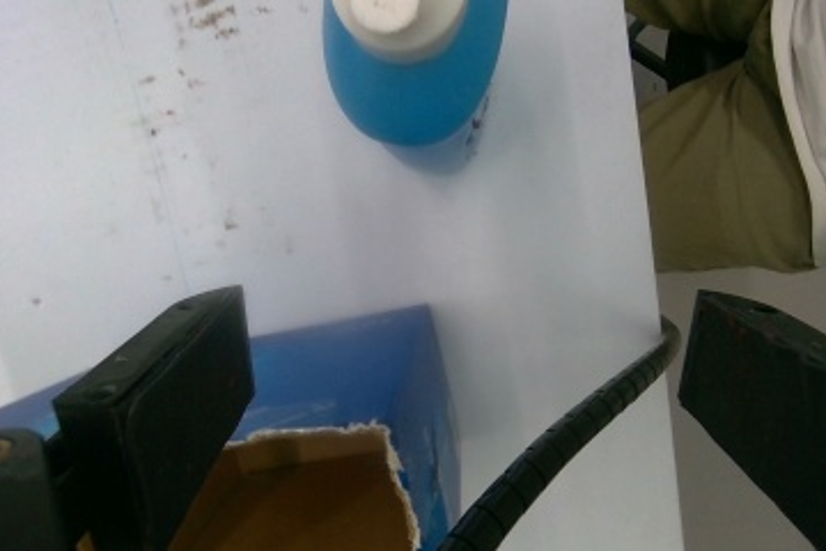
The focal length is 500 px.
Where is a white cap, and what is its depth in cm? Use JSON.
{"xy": [402, 28], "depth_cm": 10.9}
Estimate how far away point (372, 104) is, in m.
0.14
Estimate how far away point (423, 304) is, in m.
0.32
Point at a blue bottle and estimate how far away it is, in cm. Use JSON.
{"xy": [409, 74], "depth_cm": 12.7}
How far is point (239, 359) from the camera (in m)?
0.09
